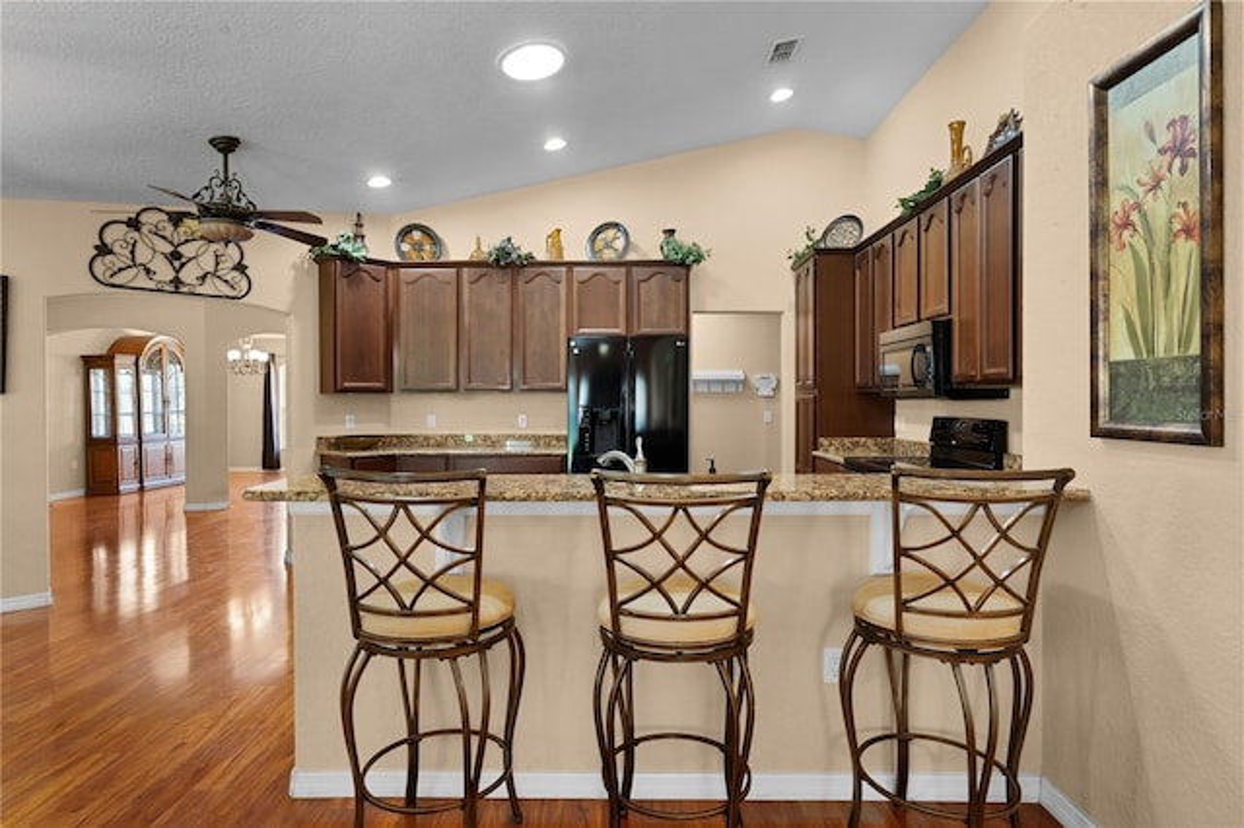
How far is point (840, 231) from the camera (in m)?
5.039
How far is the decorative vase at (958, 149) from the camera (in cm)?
338.9
